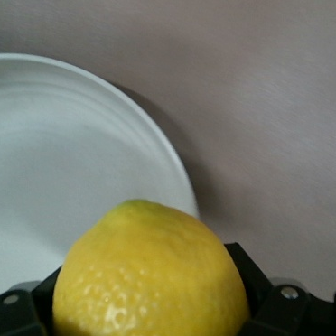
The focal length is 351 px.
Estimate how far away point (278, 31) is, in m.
0.19
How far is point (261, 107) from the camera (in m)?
0.20
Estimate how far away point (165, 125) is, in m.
0.20
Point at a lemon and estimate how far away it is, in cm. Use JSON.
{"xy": [150, 275], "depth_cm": 9.3}
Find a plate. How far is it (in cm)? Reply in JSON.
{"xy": [3, 169], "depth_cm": 20.1}
